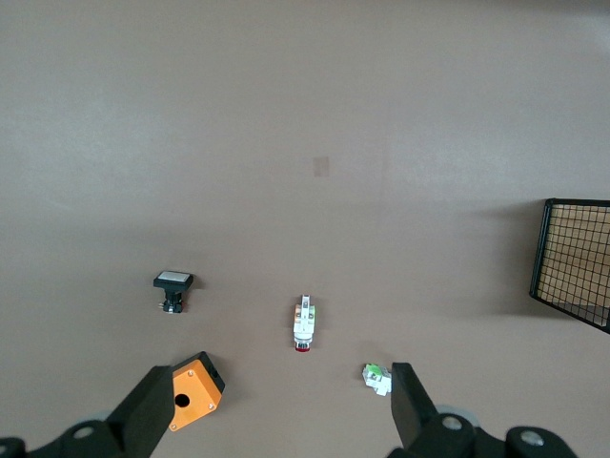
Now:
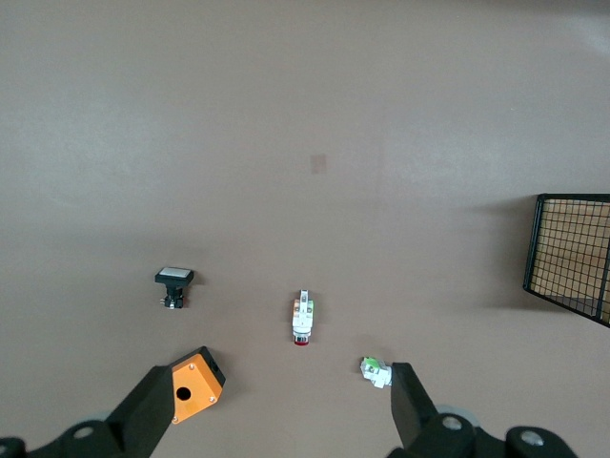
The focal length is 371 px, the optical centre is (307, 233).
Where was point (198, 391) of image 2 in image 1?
[197, 398]
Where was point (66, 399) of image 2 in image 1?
[63, 404]
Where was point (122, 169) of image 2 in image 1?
[120, 170]
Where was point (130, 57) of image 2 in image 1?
[128, 56]
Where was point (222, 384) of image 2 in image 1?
[221, 390]
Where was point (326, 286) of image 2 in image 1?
[328, 291]
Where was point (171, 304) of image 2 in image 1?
[169, 309]
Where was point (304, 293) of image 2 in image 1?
[306, 298]
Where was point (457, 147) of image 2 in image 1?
[463, 150]
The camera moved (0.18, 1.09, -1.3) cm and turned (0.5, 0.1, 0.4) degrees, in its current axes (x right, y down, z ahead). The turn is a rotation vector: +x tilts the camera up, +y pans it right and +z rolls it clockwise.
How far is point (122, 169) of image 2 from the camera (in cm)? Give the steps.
In image 1: (120, 170)
Lens distortion: small
With the camera's turn undone = (120, 170) rotated by (-0.5, -0.1, -0.4) degrees = (119, 175)
Disparity in y = 175 - 169 = 6 px, too small to triangulate
Depth ≈ 56.8 cm
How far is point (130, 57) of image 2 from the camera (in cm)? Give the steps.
In image 1: (128, 56)
Lens distortion: small
With the camera's turn undone = (128, 56) rotated by (-0.5, -0.1, -0.4) degrees = (127, 61)
Disparity in y = 61 - 57 = 4 px, too small to triangulate
Depth ≈ 55.0 cm
